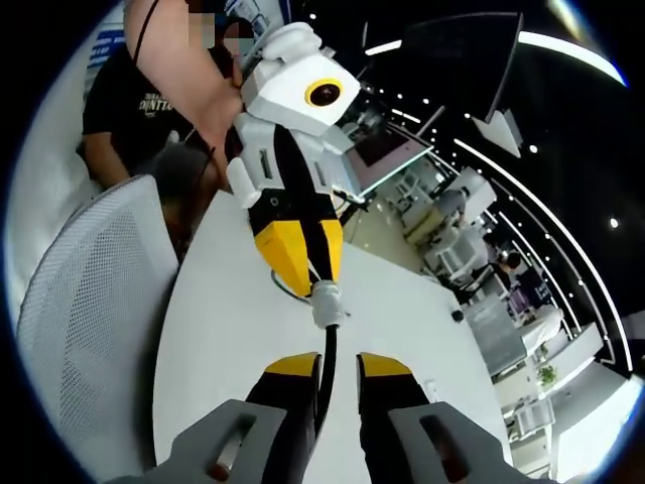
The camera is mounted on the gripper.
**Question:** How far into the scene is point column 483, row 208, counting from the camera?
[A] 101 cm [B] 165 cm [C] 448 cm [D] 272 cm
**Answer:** C

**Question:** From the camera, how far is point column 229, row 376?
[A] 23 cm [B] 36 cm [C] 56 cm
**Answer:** A

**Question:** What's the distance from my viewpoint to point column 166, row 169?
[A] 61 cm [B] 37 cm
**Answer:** A

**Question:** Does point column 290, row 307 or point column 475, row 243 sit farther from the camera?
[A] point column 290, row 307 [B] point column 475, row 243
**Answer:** B

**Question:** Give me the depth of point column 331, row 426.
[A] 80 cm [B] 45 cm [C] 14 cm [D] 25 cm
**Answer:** D

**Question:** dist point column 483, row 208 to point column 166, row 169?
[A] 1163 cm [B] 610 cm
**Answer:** B

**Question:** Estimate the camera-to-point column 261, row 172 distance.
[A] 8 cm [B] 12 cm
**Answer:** B

